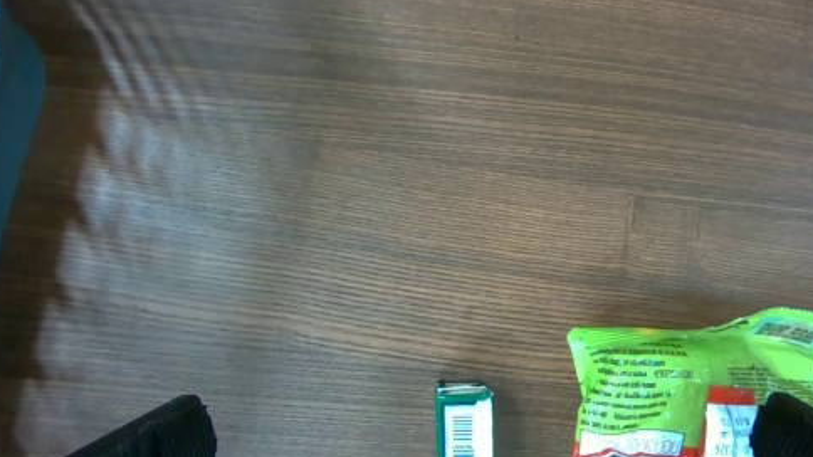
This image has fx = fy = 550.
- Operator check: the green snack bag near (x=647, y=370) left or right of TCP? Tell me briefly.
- Right, I think.
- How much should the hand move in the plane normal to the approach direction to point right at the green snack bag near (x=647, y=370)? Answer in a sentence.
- Shift 7.1 cm to the right and 8.8 cm down.
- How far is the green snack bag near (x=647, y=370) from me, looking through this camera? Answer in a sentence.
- Its depth is about 24.0 cm.
